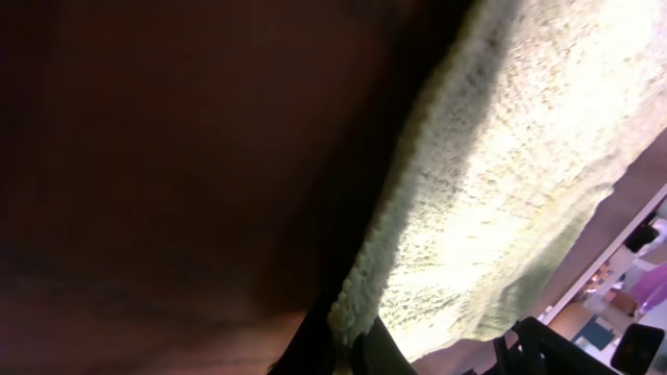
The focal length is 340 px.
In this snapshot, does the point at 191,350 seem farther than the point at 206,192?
Yes

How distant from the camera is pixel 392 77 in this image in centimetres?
6.3

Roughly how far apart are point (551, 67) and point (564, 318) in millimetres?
1275

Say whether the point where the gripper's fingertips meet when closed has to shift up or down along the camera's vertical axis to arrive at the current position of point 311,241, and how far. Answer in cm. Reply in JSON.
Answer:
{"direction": "up", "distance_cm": 2.2}

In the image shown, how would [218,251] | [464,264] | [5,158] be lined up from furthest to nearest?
[464,264] > [218,251] > [5,158]

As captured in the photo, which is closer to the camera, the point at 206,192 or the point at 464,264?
the point at 206,192

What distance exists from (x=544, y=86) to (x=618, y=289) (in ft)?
6.209

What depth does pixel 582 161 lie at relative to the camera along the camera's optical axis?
0.559 feet

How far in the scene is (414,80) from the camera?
67 mm

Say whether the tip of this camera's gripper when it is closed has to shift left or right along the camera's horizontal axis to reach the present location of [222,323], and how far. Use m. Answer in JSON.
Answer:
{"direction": "left", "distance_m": 0.025}

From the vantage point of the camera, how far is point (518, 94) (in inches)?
3.67

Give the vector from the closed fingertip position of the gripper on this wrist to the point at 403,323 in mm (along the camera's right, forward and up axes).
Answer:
(29, 44, -22)

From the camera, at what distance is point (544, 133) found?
121 millimetres

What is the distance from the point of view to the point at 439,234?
11.5cm

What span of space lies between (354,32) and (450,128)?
0.040m

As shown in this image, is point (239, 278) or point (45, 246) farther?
point (239, 278)

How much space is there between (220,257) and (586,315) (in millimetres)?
1334

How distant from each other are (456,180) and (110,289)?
0.088m

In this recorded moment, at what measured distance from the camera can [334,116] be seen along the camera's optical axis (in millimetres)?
60

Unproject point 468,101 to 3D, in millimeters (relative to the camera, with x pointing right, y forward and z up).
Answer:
(31, 80, 21)

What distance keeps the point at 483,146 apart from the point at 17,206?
10.0cm

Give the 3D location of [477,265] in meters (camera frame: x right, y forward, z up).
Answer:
(0.068, 0.161, -0.037)

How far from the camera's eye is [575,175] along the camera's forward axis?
7.03 inches

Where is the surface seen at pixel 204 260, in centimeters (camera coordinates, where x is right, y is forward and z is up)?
(-2.4, 6.2, -1.3)

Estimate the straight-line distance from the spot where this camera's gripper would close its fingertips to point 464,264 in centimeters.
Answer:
7.8

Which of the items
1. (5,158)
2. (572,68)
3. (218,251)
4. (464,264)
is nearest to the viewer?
(5,158)

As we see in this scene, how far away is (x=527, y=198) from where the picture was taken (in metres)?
0.152
